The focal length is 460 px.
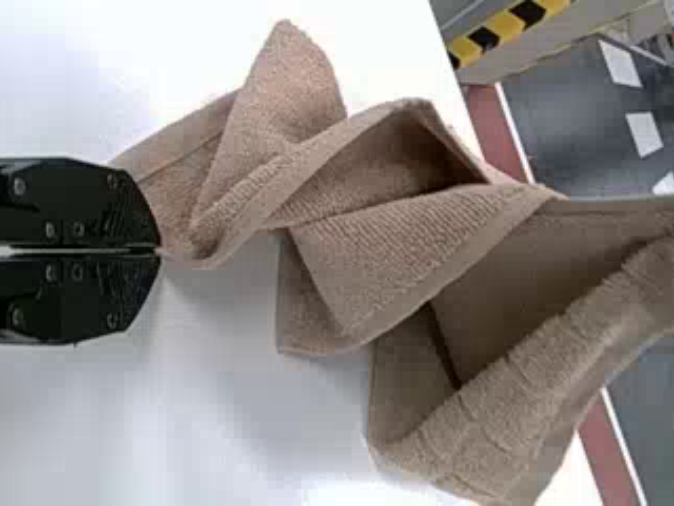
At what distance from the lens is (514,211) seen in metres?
0.175

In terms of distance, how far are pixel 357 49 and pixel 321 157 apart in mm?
217

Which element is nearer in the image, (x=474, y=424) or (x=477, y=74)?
(x=474, y=424)

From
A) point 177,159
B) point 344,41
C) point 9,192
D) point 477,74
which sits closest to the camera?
point 9,192

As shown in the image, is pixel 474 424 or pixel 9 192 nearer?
pixel 9 192

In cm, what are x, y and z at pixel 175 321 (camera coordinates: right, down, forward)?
(-7.1, 3.0, 19.8)

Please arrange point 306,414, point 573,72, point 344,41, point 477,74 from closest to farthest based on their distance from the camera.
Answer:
point 306,414 < point 344,41 < point 477,74 < point 573,72

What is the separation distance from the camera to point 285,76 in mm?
222

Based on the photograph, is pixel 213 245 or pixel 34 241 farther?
pixel 213 245

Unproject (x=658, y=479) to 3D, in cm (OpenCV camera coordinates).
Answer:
(212.9, 150.6, 314.5)

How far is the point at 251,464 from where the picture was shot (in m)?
0.207

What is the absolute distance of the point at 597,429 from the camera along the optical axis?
8.667 feet

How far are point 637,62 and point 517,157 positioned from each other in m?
6.504

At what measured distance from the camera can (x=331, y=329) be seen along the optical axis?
23.1 cm

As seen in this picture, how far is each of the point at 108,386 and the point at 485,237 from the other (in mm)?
156

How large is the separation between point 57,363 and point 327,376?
136 millimetres

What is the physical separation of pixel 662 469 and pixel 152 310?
161.00 inches

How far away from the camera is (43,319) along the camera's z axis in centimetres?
12.8

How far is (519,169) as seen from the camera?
2.763 m

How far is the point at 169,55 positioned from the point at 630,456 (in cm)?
355.4

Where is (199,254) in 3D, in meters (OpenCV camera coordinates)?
(-0.058, 0.000, 0.187)

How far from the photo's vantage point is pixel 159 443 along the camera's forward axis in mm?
180

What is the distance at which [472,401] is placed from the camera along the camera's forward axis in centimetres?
22.2
